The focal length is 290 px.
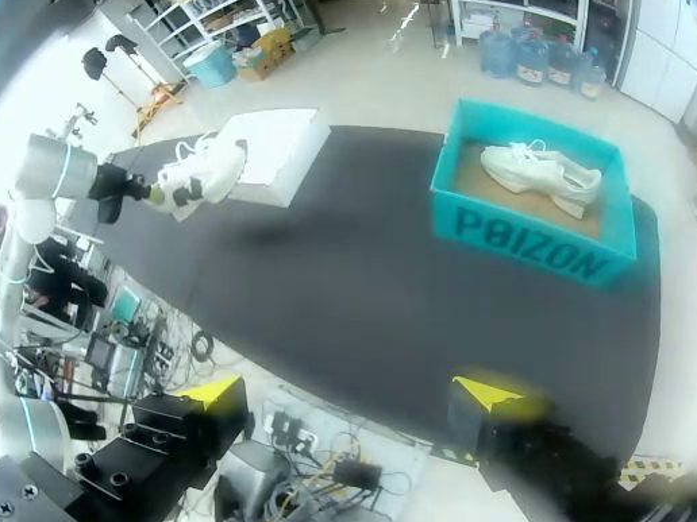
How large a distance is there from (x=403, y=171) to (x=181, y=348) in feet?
5.724

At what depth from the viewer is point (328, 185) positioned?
725 mm

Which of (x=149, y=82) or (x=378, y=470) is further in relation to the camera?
(x=149, y=82)

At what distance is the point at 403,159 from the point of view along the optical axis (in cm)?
69.0

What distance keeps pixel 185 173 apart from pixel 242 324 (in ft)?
1.230

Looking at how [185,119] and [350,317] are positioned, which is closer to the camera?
[350,317]

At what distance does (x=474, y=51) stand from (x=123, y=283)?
3.900 m

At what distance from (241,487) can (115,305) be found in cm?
188.1

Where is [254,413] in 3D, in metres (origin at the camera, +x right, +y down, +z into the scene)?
(-0.494, 0.786, 1.276)

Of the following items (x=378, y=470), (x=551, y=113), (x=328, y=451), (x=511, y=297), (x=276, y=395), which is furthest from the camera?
(x=551, y=113)

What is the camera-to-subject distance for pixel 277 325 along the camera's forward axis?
0.617 metres

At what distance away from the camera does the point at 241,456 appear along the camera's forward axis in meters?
0.938

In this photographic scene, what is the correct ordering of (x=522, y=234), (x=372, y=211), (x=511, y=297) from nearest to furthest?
(x=522, y=234) < (x=511, y=297) < (x=372, y=211)

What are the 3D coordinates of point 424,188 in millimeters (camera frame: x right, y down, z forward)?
(178, -173, 641)

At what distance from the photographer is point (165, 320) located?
1.734 meters

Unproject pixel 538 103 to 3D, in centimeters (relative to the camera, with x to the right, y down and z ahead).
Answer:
(139.6, -120.7, 153.3)

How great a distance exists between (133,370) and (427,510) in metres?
2.039

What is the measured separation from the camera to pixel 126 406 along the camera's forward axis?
5.013 feet

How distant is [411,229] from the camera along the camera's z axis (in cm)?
61.0

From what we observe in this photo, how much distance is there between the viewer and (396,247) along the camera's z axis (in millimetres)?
605

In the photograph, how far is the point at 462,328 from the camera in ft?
1.645

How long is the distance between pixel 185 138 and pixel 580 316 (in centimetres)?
162.3

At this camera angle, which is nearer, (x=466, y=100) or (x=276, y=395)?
(x=466, y=100)
